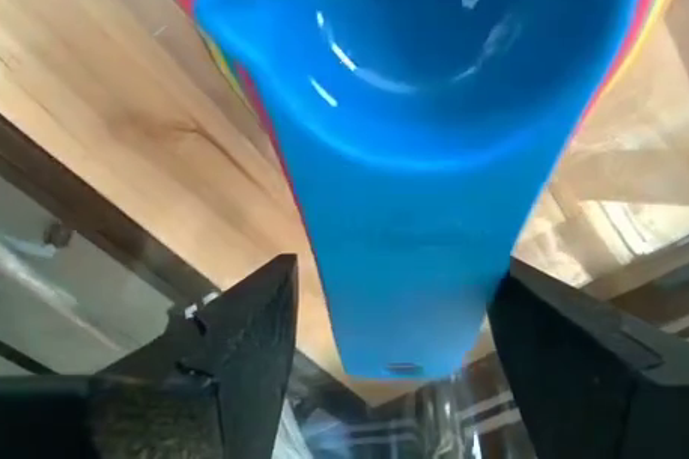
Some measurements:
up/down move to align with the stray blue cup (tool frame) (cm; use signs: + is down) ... -5.3
